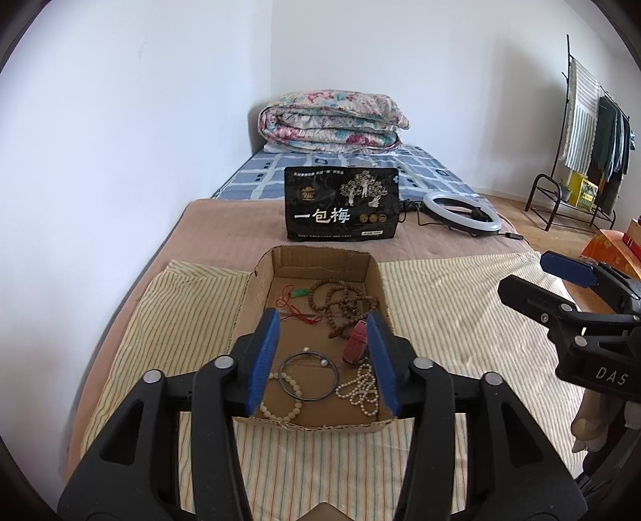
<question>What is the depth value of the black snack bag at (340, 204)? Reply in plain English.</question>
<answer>Roughly 49.2cm.</answer>
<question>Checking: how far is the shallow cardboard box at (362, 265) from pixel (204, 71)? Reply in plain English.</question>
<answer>They're about 72.1cm apart.</answer>
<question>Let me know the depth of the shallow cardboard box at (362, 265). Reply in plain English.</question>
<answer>Maybe 38.6cm.</answer>
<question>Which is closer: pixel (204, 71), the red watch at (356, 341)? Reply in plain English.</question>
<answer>The red watch at (356, 341), it seems.</answer>
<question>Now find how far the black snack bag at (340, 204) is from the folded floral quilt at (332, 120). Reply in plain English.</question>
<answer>roughly 79.6cm</answer>
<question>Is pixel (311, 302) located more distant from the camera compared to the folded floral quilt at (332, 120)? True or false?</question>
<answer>false</answer>
